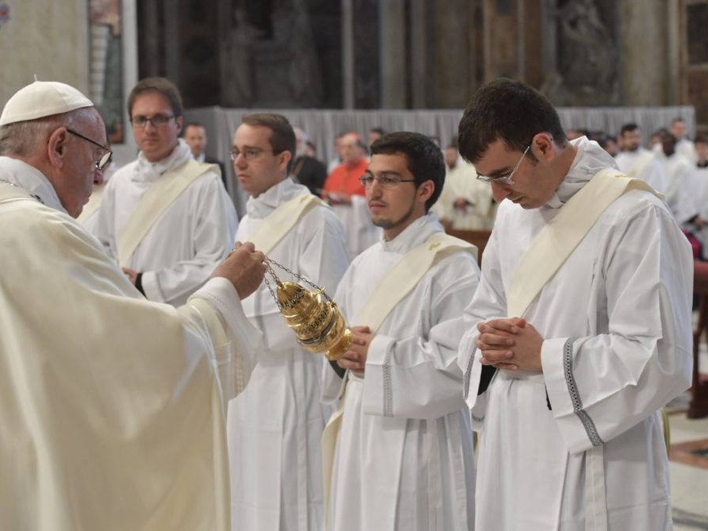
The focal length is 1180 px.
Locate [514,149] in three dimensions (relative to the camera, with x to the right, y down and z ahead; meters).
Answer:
(0.46, -0.33, 3.35)

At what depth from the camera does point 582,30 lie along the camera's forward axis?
23263mm

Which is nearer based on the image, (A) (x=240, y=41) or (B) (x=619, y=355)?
(B) (x=619, y=355)

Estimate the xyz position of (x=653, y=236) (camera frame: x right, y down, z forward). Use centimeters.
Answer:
(82, -8, 322)

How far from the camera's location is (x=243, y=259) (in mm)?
3406

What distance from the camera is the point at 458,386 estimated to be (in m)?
4.11

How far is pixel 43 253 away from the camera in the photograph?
289 centimetres

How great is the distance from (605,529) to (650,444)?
28 cm

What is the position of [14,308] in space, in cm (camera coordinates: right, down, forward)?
(-83, 10, 287)

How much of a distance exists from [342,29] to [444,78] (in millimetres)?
2206

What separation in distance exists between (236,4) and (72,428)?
20908 millimetres

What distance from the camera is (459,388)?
4.12 meters

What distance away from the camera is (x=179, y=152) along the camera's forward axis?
5.52 m

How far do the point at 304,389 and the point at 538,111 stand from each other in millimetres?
2110

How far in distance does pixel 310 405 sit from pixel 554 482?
1883mm

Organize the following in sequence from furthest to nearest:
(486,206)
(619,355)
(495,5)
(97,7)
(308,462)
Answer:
(495,5)
(486,206)
(97,7)
(308,462)
(619,355)

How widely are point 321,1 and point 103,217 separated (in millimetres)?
18214

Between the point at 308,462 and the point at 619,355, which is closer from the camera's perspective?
the point at 619,355

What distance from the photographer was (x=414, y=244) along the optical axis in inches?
170

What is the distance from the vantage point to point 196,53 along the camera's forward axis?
22.7 m

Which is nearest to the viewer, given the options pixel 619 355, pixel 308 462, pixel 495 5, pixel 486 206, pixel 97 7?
pixel 619 355

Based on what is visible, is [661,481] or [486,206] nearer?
[661,481]

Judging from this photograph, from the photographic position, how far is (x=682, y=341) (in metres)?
3.22
